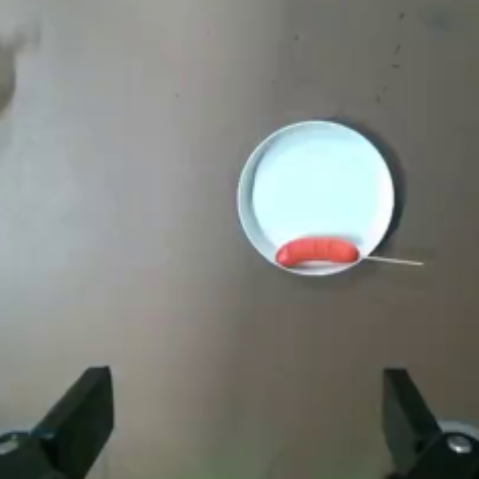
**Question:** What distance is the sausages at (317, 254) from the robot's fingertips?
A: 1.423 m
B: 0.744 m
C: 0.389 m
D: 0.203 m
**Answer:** C

